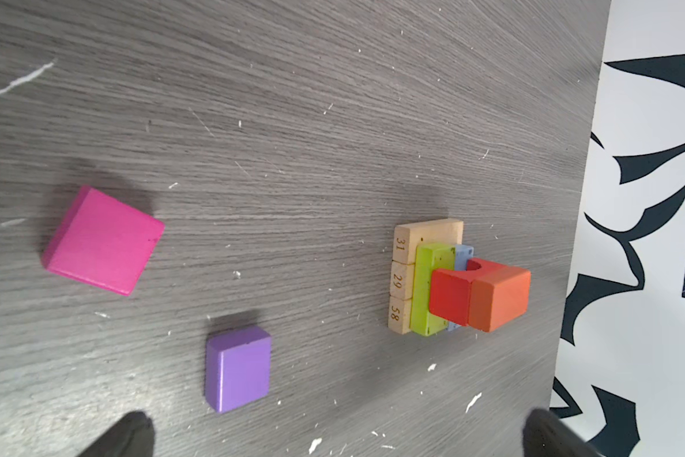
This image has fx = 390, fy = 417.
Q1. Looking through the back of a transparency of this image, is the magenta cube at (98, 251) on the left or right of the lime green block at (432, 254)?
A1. right

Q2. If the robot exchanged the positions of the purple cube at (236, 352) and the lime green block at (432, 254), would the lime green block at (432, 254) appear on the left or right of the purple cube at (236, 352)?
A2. left

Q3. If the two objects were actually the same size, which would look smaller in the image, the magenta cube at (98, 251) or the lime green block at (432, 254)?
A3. the lime green block

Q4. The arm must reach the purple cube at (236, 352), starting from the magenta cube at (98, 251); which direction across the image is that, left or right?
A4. right

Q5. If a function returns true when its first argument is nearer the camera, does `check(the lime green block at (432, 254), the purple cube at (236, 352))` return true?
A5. no

